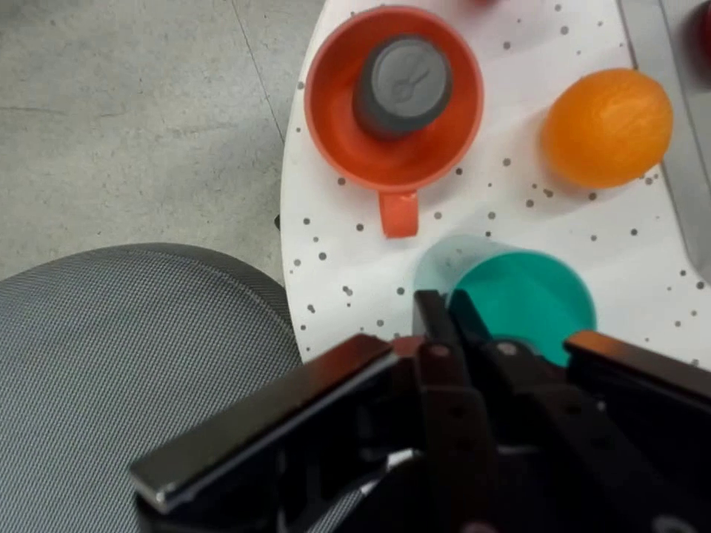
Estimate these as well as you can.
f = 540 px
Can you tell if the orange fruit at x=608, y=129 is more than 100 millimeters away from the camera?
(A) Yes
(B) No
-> A
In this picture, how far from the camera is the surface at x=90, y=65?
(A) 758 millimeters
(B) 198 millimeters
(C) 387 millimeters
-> A
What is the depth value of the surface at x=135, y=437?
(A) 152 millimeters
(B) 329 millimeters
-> B
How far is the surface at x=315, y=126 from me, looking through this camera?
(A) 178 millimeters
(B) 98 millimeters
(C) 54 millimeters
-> A
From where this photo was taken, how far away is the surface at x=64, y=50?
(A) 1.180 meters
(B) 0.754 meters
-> B
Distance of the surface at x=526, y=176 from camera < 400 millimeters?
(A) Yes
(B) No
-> A
